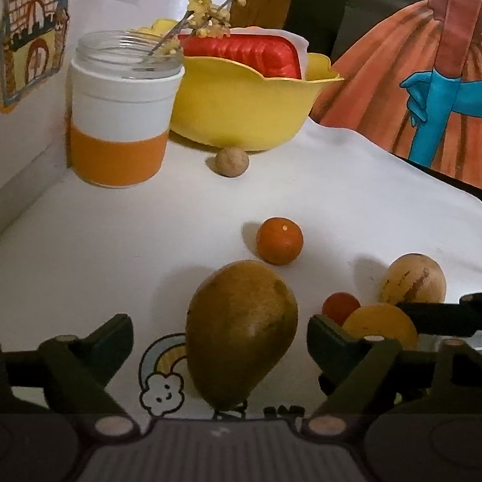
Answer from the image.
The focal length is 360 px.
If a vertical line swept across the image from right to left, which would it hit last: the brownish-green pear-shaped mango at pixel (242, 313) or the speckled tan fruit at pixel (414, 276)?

The brownish-green pear-shaped mango

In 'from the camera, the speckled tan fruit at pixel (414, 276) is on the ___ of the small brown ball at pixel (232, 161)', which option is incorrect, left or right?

Left

